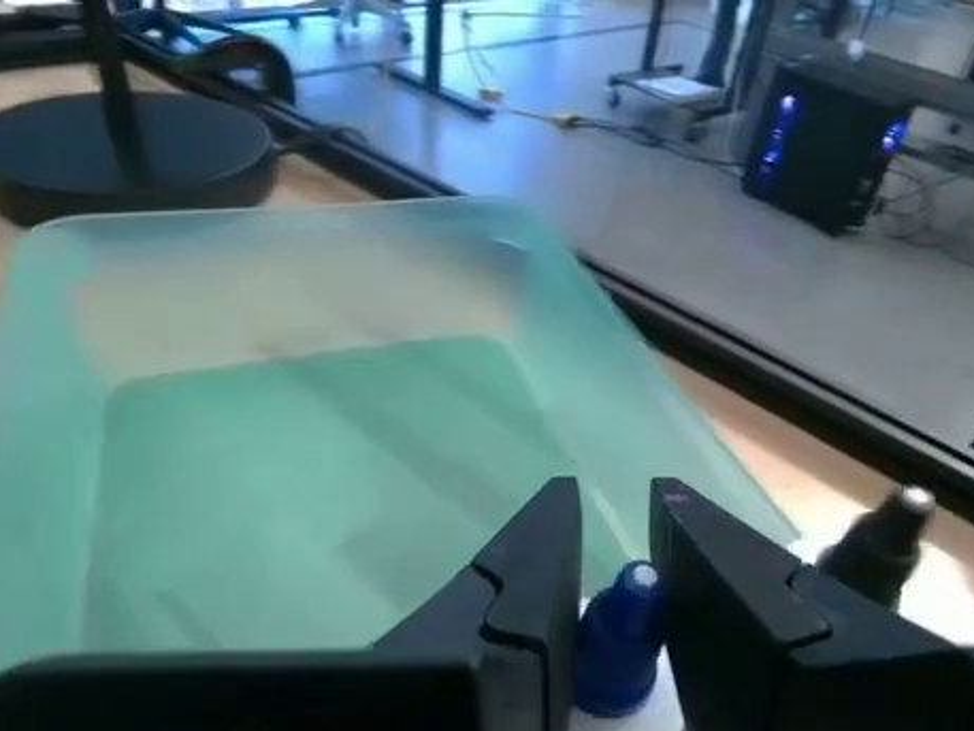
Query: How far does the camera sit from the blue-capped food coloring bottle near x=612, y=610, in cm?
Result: 9.4
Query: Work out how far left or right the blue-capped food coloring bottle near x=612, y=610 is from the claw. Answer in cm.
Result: 0.3 to the left
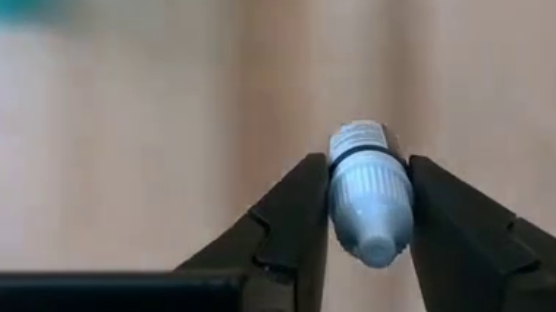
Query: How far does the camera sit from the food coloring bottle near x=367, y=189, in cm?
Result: 8.7
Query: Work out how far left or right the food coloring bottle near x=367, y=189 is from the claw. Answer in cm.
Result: 0.4 to the left
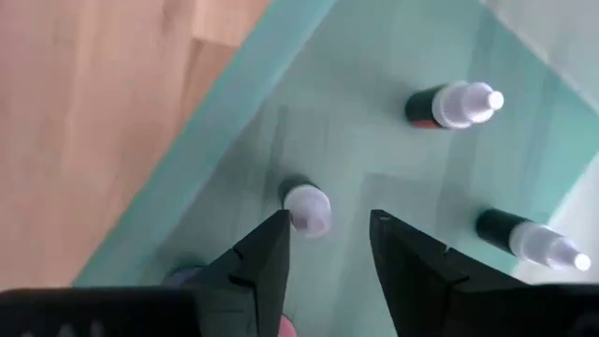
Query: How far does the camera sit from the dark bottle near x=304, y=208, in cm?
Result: 12.1
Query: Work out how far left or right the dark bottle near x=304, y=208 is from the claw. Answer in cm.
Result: 1.1 to the left
